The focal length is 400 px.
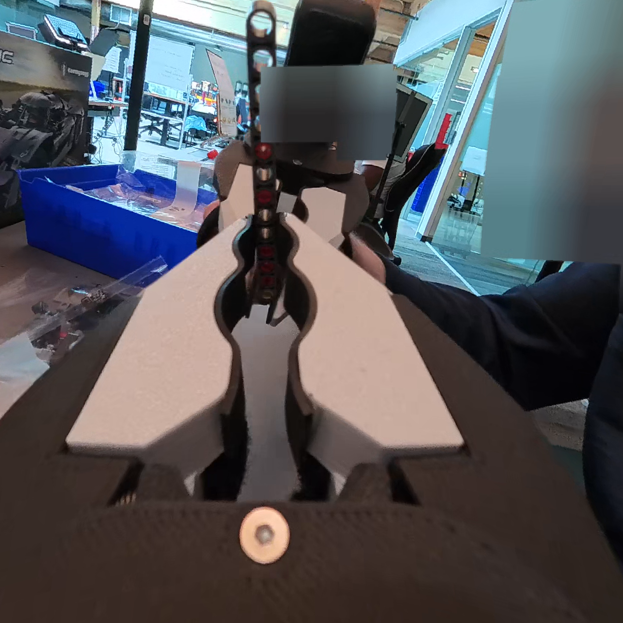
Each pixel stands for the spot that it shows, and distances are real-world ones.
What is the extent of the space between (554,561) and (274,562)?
0.117 feet

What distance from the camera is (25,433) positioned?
63mm

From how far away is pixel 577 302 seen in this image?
0.408m

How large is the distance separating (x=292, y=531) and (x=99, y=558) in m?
0.023

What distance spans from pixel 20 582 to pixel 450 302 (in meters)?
0.431

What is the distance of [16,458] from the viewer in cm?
6.0

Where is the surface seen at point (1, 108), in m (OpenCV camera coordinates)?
(-0.407, -0.267, 0.447)

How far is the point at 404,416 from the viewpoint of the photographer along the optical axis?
2.86 inches

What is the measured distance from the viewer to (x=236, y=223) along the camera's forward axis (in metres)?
0.119

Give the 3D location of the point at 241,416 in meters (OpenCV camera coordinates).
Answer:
(-0.015, 0.020, 0.083)

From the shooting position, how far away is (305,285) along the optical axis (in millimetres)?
98

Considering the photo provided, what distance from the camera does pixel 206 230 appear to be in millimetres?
218

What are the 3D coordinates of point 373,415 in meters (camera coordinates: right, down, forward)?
(0.010, 0.017, 0.072)

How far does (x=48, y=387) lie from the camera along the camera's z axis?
70 millimetres

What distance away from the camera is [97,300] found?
36.4 cm
